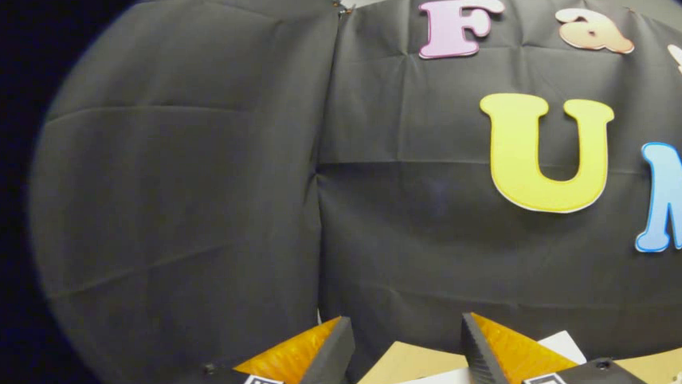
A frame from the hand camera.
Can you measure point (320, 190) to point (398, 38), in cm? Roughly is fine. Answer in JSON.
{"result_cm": 67}
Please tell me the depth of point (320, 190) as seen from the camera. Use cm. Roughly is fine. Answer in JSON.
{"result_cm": 85}
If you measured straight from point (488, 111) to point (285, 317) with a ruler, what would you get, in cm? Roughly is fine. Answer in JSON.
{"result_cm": 92}
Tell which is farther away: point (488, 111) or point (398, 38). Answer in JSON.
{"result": "point (398, 38)"}
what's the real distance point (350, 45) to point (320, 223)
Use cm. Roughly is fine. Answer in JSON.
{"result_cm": 77}
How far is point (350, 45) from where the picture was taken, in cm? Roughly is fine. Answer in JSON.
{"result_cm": 85}
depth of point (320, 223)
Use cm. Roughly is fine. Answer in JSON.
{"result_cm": 84}
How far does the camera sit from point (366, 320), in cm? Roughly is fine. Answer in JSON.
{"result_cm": 76}
